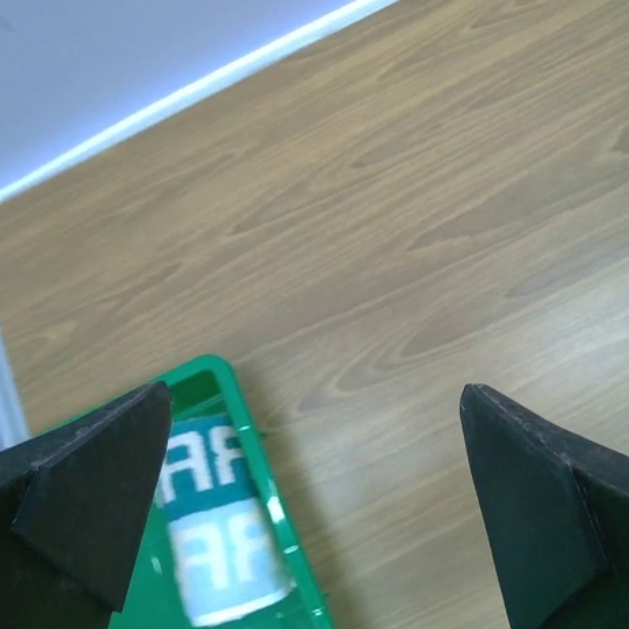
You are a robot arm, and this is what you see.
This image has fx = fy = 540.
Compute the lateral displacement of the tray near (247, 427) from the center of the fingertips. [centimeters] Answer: Left: 5.4 centimetres.
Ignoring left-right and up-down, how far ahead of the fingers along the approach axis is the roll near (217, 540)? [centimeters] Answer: 3.1 centimetres.
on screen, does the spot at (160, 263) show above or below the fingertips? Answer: Above.
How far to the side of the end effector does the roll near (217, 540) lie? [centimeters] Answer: Left: 7.0 centimetres.
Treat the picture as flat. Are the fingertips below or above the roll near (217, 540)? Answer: Above.
